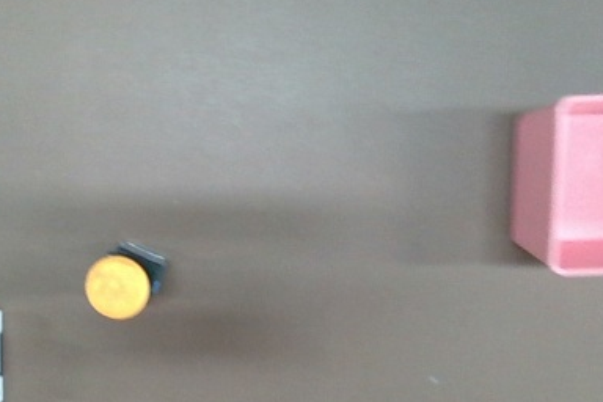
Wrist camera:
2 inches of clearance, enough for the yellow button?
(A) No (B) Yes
B
